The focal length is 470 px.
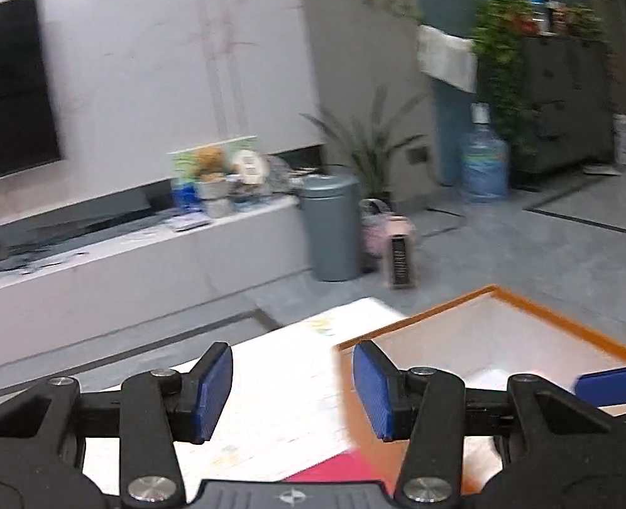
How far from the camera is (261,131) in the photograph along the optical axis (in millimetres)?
2036

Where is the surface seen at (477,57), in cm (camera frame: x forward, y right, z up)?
(239.1, 94.8, 111.0)

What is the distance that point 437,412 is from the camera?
86 millimetres

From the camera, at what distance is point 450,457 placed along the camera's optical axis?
7.0cm

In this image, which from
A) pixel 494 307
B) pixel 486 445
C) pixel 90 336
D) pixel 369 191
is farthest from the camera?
pixel 369 191

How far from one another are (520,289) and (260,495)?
1661 millimetres

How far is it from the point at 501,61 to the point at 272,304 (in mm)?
1854

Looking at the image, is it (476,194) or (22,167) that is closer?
(22,167)

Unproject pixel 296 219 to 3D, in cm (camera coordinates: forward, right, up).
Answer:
(192.1, -6.8, 14.4)

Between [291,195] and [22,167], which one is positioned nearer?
[22,167]

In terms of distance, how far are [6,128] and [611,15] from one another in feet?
14.810

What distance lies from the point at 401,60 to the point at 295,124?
2.349 ft

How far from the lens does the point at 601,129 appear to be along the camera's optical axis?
9.140 ft

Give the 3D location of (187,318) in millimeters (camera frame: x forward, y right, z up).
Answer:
(1745, -478, -247)

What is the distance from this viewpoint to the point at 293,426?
1.643 feet

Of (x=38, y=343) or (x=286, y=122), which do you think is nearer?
(x=38, y=343)

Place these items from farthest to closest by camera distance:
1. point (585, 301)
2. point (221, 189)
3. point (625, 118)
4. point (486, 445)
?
point (625, 118) → point (221, 189) → point (585, 301) → point (486, 445)

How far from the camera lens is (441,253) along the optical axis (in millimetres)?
1959

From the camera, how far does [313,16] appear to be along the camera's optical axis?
6.614 ft

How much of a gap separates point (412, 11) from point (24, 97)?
1945 mm

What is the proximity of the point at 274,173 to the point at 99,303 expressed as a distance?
0.930 meters

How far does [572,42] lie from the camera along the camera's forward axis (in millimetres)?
2488

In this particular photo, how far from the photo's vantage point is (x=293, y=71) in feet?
6.673
